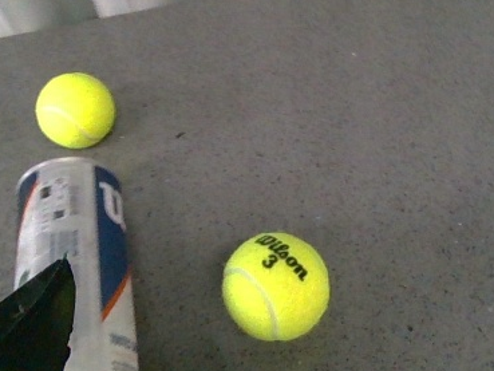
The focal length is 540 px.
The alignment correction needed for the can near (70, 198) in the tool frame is 12.4 cm left and 13.0 cm down.
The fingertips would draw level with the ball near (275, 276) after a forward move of 15.8 cm.
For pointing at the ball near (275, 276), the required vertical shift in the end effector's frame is down.
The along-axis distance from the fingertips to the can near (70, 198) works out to 21.7 cm.
